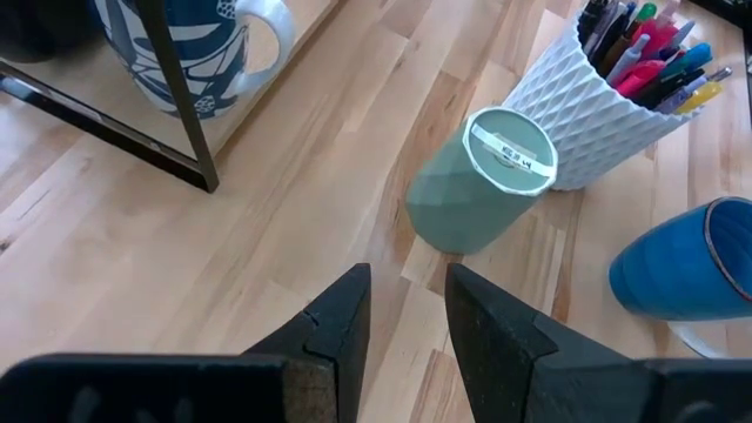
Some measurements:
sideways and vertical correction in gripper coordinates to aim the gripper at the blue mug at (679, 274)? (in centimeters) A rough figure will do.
right by 21 cm and down by 8 cm
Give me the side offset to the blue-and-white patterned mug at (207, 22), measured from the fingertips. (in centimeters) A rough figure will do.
left by 10 cm
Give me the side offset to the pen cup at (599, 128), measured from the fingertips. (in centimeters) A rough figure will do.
right by 16 cm
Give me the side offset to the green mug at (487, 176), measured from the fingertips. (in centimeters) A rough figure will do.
right by 6 cm
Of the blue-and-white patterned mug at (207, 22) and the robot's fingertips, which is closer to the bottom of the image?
the robot's fingertips
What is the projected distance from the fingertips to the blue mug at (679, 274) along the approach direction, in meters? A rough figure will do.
0.15 m
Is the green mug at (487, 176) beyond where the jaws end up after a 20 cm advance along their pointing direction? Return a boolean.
false
